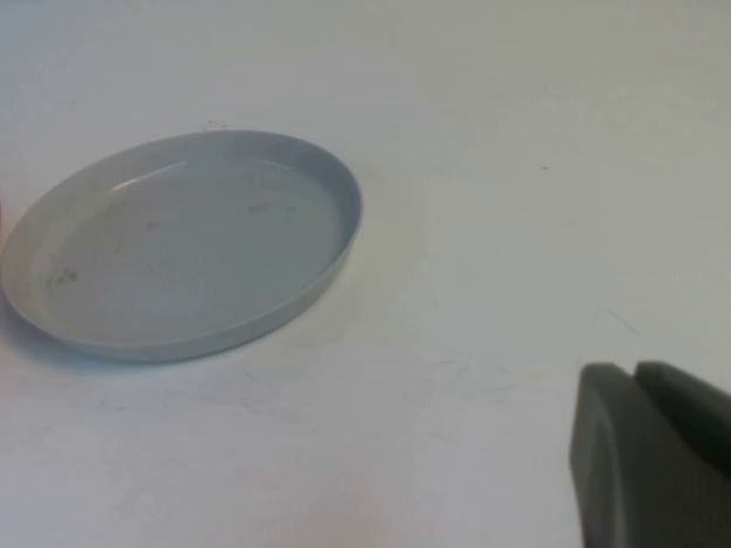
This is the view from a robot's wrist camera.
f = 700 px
- Quick one: depth of the spot at pixel (639,201)?
A. 1448 mm B. 366 mm C. 2878 mm D. 728 mm
- B.
- Depth reading at the spot at pixel (116,531)?
A. 116 mm B. 505 mm C. 242 mm D. 56 mm
- C.
- Which has more distance from the camera: the spot at pixel (606,341) or the spot at pixel (28,525)?
A. the spot at pixel (606,341) B. the spot at pixel (28,525)
- A.
- I'd like the distance from the camera to the spot at pixel (407,487).
A. 248 mm B. 351 mm C. 497 mm D. 176 mm
- A.
